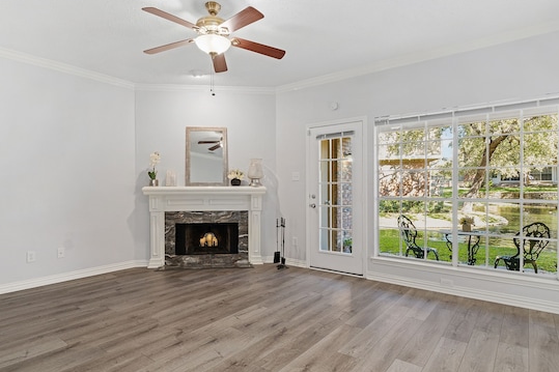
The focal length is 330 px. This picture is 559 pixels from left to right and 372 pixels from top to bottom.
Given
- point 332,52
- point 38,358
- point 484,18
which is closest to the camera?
point 38,358

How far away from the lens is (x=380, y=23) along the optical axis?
3.23 metres

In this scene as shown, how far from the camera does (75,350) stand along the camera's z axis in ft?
7.37

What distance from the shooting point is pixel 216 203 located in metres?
4.92

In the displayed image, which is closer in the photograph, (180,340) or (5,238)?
(180,340)

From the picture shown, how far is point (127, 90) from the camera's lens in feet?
15.8

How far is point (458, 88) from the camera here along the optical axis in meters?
3.74

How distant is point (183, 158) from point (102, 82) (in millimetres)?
1503

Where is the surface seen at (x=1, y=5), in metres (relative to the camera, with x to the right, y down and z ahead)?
(-2.41, -1.56, 2.77)

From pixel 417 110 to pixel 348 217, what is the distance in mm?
1590

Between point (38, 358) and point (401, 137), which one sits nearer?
point (38, 358)

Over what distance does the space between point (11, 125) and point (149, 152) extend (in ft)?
5.51

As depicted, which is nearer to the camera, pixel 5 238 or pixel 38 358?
pixel 38 358

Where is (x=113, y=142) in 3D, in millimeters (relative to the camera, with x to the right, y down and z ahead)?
(-2407, -629, 4635)

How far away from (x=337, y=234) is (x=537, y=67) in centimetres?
281

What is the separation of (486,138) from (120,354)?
3.98 m

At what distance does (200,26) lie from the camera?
284 centimetres

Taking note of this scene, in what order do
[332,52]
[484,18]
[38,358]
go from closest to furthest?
1. [38,358]
2. [484,18]
3. [332,52]

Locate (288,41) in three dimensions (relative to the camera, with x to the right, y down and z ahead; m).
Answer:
(0.10, -1.57, 3.61)

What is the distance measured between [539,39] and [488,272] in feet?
7.74

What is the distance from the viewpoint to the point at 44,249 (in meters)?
3.88

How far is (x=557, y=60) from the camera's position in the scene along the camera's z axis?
10.7ft

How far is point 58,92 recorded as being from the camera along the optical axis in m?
4.07
